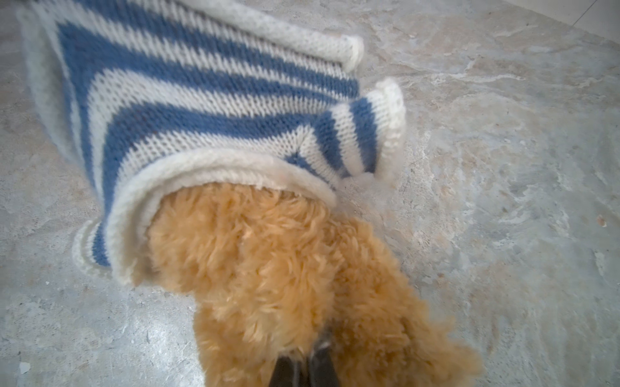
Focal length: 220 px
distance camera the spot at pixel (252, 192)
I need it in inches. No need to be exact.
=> roughly 3 inches
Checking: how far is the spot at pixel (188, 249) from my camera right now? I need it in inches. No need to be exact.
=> roughly 3 inches
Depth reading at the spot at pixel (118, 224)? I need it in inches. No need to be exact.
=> roughly 3 inches
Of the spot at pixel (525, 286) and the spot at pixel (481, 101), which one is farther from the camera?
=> the spot at pixel (481, 101)
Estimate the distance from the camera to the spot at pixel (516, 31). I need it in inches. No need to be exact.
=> roughly 12 inches
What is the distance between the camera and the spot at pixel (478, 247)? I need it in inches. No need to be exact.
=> roughly 8 inches
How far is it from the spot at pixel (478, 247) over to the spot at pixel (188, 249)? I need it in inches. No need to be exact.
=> roughly 9 inches
